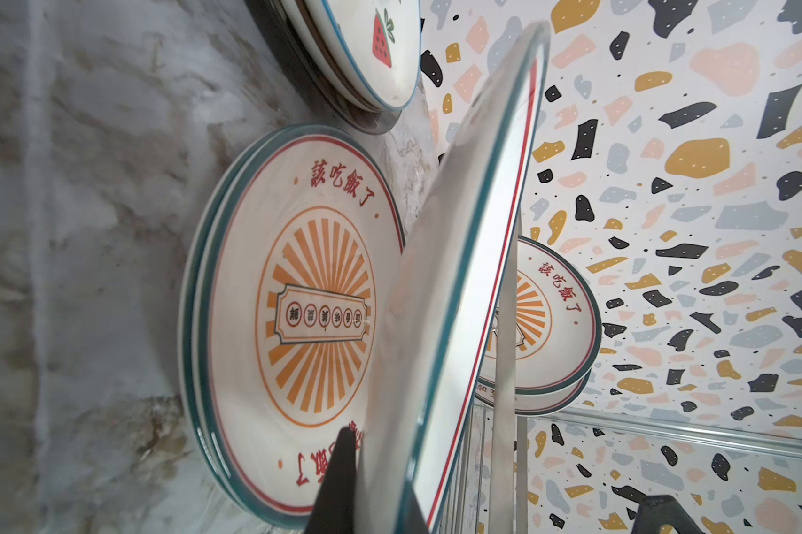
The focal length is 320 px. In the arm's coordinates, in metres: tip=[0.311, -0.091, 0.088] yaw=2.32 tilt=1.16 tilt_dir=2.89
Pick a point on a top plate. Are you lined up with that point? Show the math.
Top plate: at (363, 4)
Spot straight below the gripper: (228, 416)
Error right in the picture ≈ 0.095 m
Error up in the picture ≈ 0.222 m
Picture right, in the arm's axes = (cos(yaw), sin(yaw)) = (cos(2.32), sin(2.32)) = (-0.681, 0.732)
Picture up, in the arm's axes = (-sin(yaw), cos(yaw)) = (-0.732, -0.681)
Move = error right × picture right + error up × picture up = 0.095 × (-0.681, 0.732) + 0.222 × (-0.732, -0.681) = (-0.227, -0.082) m
New position = tip + move = (0.311, -0.091) + (-0.227, -0.082) = (0.084, -0.173) m
Distance to move = √((-0.227)² + (-0.082)²) = 0.241 m
Lined up (within 0.02 m)? 0.241 ≥ 0.02, so no
